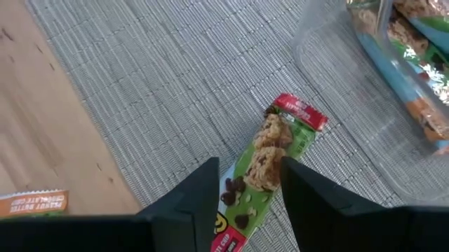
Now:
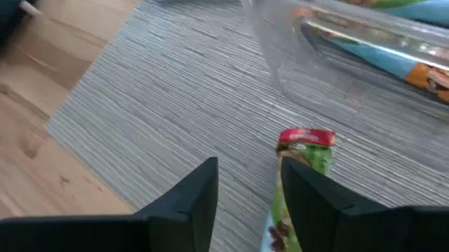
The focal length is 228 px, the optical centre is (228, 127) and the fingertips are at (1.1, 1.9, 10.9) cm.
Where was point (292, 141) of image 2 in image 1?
[285, 108]
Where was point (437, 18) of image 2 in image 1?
out of view
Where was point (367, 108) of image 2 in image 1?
[361, 113]
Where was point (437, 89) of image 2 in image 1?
[425, 126]
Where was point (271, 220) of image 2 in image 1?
[232, 174]
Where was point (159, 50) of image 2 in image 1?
out of view
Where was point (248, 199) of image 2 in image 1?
[215, 146]
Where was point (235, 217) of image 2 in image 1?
[194, 158]
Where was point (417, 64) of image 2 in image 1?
[417, 99]
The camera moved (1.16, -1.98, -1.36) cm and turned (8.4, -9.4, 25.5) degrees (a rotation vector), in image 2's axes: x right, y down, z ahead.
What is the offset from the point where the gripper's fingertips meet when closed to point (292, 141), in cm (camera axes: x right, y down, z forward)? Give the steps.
In image 1: (285, 108)
Lens distortion: small
With the camera's turn undone = (285, 108) rotated by (-8.4, 9.4, -25.5) degrees = (318, 108)
Shift in y = 108 - 141 = -33 px
Pixels from centre = 108 - 127 = -19 px
Depth = (focal length * move down - pixels from centre * move ahead) / shift = (228 * (-1.98) - (-19) * (-1.36)) / (-33) = (-451.44 - 25.84) / (-33) = -477.28 / (-33) = 14.5 cm
Right of the camera = (x - centre x) * depth / focal length = (292 - 228) * 14.5 / 228 = 4.1 cm
Down from the camera = (y - centre y) * depth / focal length = (141 - 127) * 14.5 / 228 = 0.9 cm
From the fingertips = (right, down, depth) - fingertips = (4.1, 0.9, 14.5) - (1.1, 1.9, 10.9) = (3.0, -1.0, 3.6) cm
If I closed now, would that point be between the fingertips? no
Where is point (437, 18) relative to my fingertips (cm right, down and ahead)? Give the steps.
In image 1: out of view, so can't triangulate
Estimated depth: about 13.9 cm
Right of the camera = (x - centre x) * depth / focal length = (437 - 228) * 13.9 / 228 = 12.7 cm
Down from the camera = (y - centre y) * depth / focal length = (18 - 127) * 13.9 / 228 = -6.6 cm
From the fingertips = (right, down, depth) - fingertips = (12.7, -6.6, 13.9) - (1.1, 1.9, 10.9) = (11.6, -8.5, 3.0) cm
If I closed now, would that point be between the fingertips? no
